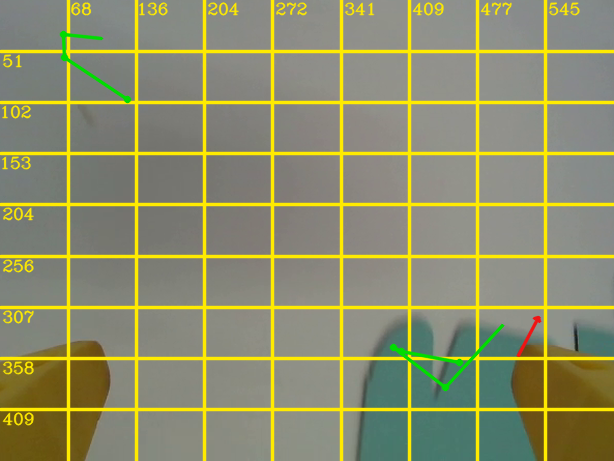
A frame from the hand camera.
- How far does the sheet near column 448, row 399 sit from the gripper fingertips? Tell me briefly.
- Measured at the fingertips, my distance to the sheet near column 448, row 399 is 0.149 metres.
